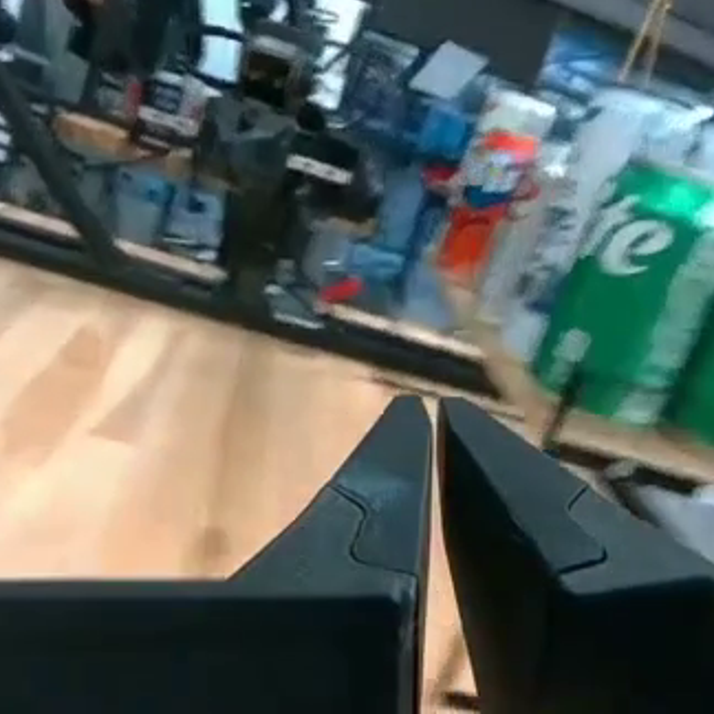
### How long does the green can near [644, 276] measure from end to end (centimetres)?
11.0cm

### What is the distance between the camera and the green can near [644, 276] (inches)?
11.9in

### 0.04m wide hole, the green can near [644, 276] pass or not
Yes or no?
No

